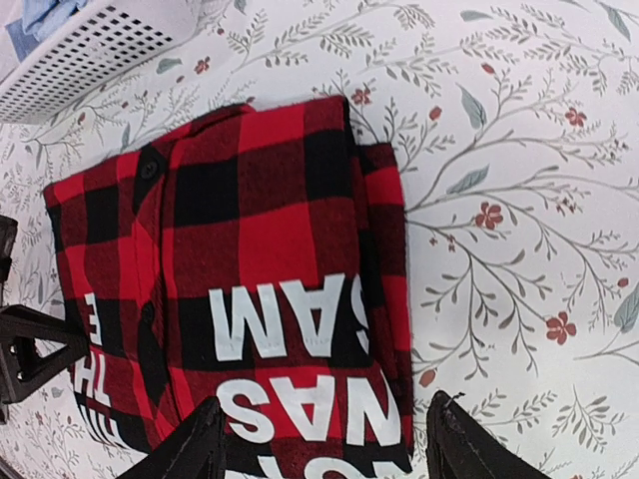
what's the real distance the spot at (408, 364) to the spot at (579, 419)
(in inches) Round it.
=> 4 inches
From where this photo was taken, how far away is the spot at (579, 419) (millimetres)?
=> 136 millimetres
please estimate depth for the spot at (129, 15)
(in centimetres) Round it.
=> 18 centimetres
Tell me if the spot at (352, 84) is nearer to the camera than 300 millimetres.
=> yes
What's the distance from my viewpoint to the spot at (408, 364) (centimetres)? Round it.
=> 16 centimetres
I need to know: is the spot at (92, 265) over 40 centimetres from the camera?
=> no
